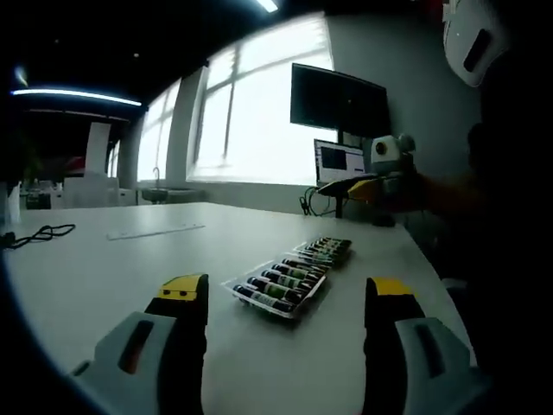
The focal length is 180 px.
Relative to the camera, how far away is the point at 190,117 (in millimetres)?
2070

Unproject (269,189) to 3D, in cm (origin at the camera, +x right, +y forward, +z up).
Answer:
(-9.3, 144.5, 9.3)

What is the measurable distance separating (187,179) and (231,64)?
158.0 centimetres

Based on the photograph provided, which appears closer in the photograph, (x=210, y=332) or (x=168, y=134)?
(x=210, y=332)

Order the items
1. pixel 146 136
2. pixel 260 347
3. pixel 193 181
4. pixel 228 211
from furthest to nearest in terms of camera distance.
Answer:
pixel 146 136 → pixel 193 181 → pixel 228 211 → pixel 260 347

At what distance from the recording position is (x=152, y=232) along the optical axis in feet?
1.235

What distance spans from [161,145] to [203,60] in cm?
158.4

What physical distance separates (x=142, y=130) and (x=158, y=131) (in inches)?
47.74

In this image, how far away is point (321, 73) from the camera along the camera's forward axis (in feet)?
2.658

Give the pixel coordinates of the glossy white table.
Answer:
(95, 268)

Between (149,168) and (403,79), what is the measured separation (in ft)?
12.649

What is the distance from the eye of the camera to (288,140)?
1.390 meters

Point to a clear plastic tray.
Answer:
(281, 290)

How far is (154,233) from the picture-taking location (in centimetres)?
36.5

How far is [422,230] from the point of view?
88.3 centimetres

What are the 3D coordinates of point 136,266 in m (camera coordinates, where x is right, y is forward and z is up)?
(-0.218, 0.197, -0.098)

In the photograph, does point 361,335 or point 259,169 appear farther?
point 259,169

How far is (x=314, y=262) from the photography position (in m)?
0.254

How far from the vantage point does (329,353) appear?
101mm
